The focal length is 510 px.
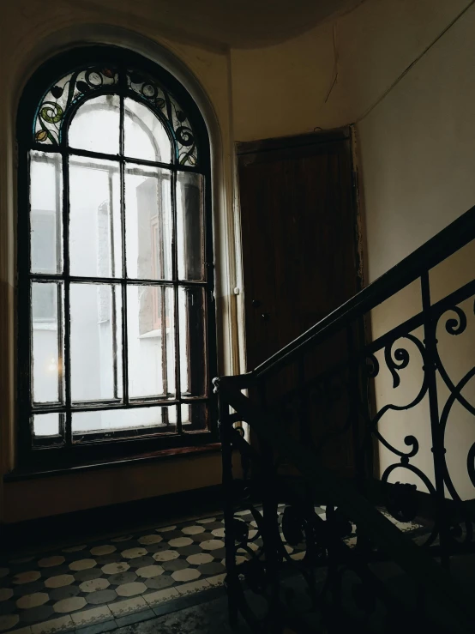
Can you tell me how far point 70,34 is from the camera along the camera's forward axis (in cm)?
337

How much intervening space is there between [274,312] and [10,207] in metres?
1.79

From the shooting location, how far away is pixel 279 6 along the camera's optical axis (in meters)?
3.56

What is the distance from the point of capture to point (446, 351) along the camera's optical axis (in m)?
2.82

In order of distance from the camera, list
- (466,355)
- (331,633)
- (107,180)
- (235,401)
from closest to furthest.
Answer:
(331,633) → (235,401) → (466,355) → (107,180)

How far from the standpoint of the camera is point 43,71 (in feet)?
11.1

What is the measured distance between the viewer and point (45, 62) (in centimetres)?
338

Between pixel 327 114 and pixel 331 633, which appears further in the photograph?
pixel 327 114

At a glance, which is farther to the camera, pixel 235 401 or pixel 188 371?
pixel 188 371

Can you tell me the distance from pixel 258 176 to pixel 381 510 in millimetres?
2349

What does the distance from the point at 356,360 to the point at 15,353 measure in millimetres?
2308

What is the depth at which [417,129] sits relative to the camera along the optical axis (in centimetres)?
305

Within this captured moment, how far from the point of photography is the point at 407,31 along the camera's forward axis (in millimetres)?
3127

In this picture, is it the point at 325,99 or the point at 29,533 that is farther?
the point at 325,99

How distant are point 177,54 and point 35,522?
322 centimetres

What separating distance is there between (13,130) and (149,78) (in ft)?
3.58

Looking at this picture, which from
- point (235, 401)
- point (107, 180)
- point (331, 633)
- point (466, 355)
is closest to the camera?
point (331, 633)

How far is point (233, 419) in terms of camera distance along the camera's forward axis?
6.17 ft

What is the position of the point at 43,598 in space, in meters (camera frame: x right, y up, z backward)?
(-0.83, -1.20, -2.17)

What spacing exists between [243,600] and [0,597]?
115 cm

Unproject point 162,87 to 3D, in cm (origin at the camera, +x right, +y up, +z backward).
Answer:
(-55, 169, -375)

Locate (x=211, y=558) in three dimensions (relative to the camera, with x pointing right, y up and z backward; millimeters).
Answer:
(-129, -1196, -2523)

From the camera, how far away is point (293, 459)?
1.41m
